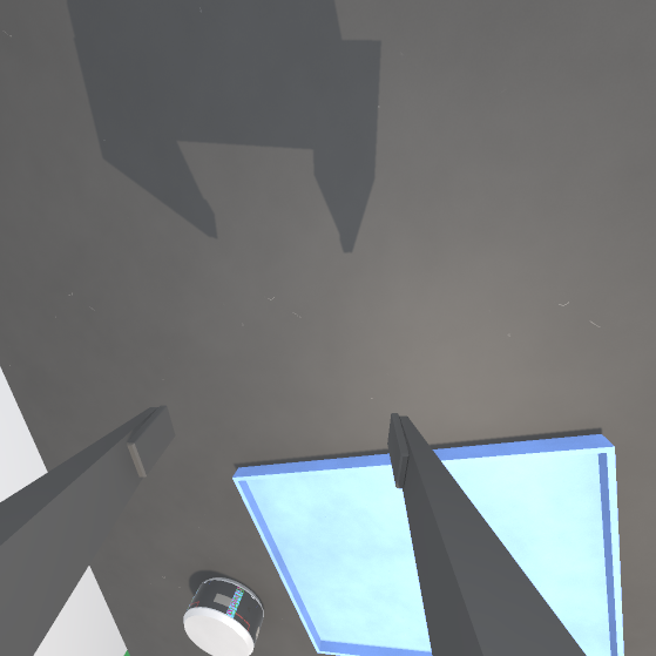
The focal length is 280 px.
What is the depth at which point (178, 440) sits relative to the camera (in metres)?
0.27

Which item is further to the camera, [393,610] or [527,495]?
[393,610]

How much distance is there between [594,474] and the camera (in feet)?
0.62

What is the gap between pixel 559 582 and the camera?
0.738ft

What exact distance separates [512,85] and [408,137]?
0.05m

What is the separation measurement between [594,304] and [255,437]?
0.26m

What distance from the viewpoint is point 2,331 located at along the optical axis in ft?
0.88

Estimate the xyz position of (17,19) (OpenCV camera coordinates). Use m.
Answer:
(-0.195, -0.193, 0.174)

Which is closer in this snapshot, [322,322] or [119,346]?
[322,322]

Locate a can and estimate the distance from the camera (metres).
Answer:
(224, 617), 0.292 metres

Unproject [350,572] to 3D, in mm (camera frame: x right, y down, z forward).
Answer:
(21, 238, 273)

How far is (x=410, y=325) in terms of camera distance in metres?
0.18

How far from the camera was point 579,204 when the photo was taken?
14.7cm

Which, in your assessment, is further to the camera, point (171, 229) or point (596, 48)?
point (171, 229)

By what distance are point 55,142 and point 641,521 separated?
1.605 feet

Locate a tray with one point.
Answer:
[370,553]

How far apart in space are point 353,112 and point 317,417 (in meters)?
0.20

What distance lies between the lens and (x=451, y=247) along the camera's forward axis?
165 millimetres

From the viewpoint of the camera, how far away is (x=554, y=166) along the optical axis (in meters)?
0.14
